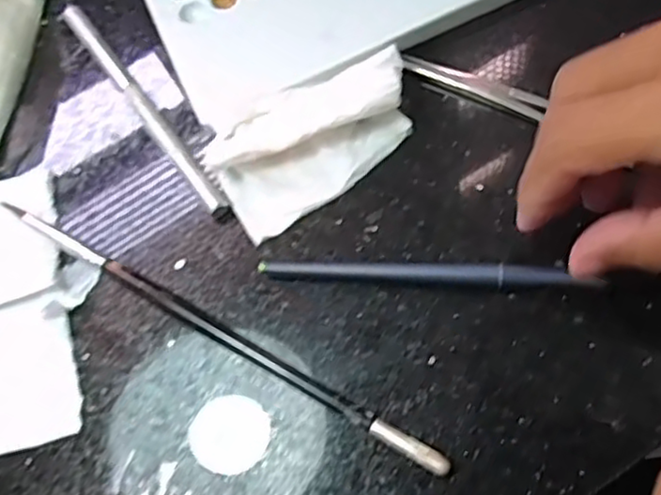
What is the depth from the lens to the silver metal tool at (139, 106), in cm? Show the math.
Opposite edges: (66, 5), (224, 215)
Real size across the line of sight ≈ 10.3 cm
Size in the image = √((224 - 66)² + (215 - 5)²) = 263 px
Focal length ≈ 690 px
Distance from the camera = focal length × real size / size in the image = 690 × 10.3 / 263 = 27.0 cm
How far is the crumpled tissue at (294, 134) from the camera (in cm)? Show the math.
Opposite edges: (215, 180), (401, 61)
Real size across the line of sight ≈ 8.2 cm
Size in the image = √((401 - 215)² + (180 - 61)²) = 221 px
Distance from the camera = focal length × real size / size in the image = 690 × 8.2 / 221 = 25.6 cm
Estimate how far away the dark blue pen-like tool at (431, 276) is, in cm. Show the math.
Opposite edges: (280, 280), (601, 280)
Real size across the line of sight ≈ 11.3 cm
Size in the image = 601 - 280 = 321 px
Distance from the camera = focal length × real size / size in the image = 690 × 11.3 / 321 = 24.3 cm
